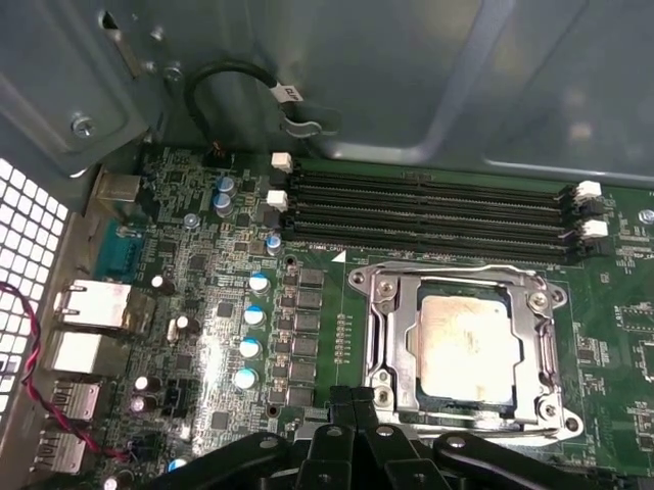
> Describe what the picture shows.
A black gripper reaches in from the bottom edge over the inside of a computer case, where a green board is mounted.
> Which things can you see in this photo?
There is a green circuit board with a processor in a metal socket, black memory slots, capacitors, ports, cables, a grey metal case and a black gripper.
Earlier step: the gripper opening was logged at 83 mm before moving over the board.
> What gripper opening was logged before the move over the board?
The logged gripper opening was 83 mm.
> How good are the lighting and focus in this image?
The scene is lit well enough to make out the parts, with some bright glare on shiny metal and slightly soft fine detail.
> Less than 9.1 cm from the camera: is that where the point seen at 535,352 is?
Nope
